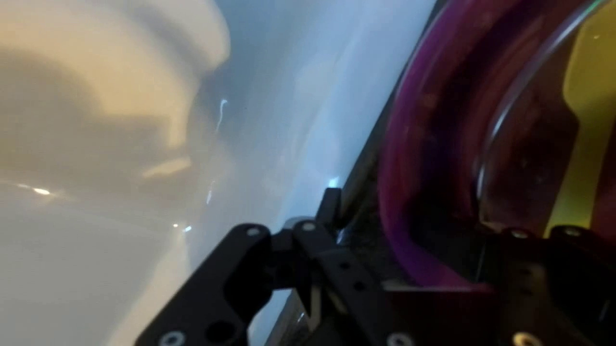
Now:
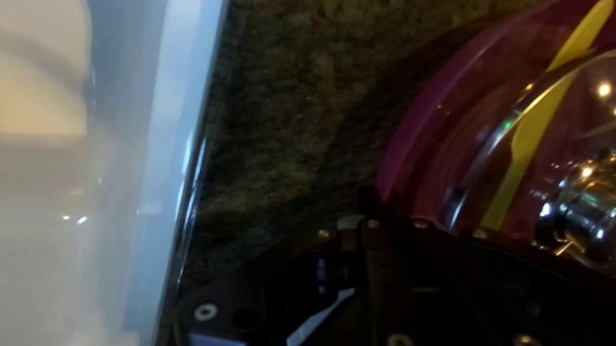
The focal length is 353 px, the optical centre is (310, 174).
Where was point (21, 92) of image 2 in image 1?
[159, 109]
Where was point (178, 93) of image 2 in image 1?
[336, 144]
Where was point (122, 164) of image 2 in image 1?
[230, 183]
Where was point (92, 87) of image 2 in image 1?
[217, 111]
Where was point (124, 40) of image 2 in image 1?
[256, 73]
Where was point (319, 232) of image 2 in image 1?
on the gripper
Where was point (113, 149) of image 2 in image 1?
[224, 168]
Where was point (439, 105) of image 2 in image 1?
moved
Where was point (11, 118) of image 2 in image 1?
[146, 131]
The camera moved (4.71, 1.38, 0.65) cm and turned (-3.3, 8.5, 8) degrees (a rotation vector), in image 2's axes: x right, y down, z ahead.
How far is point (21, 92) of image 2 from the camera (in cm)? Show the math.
In image 1: (159, 109)
Lens distortion: small
With the camera's turn undone = (159, 109) rotated by (3.3, -8.5, -8) degrees = (80, 109)
Shift in x = 80 − 21 = 59 px
Pixels from centre = 80 − 310 = -230 px
Depth = (focal length × move right − pixels from centre × move ahead) / shift = (353 × 4.71 − (-230) × 0.65) / 59 = (1662.63 − (-149.5)) / 59 = 1812.13 / 59 = 30.7 cm
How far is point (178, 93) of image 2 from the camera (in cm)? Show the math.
In image 1: (336, 144)
Lens distortion: small
With the camera's turn undone = (336, 144) rotated by (3.3, -8.5, -8) degrees = (278, 124)
Shift in x = 278 − 178 = 100 px
Pixels from centre = 278 − 310 = -32 px
Depth = (focal length × move right − pixels from centre × move ahead) / shift = (353 × 4.71 − (-32) × 0.65) / 100 = (1662.63 − (-20.8)) / 100 = 1683.43 / 100 = 16.8 cm
